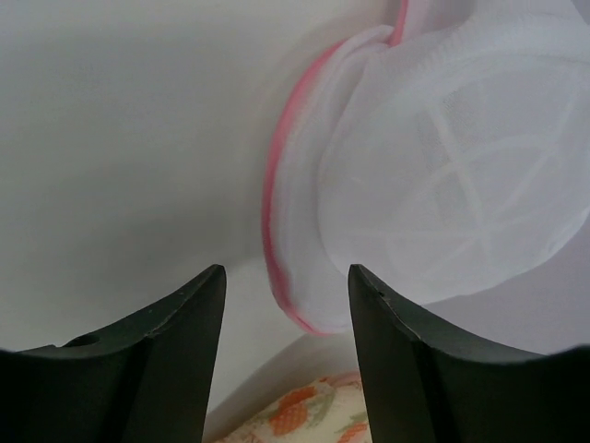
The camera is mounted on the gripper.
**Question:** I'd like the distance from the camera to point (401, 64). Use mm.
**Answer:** 144

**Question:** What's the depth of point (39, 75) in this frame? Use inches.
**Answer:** 4.1

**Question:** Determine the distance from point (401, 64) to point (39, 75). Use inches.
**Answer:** 4.9

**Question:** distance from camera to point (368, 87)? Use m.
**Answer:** 0.152

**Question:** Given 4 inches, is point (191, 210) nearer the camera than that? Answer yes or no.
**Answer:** No.

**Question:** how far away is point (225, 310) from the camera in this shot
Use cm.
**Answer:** 18.1

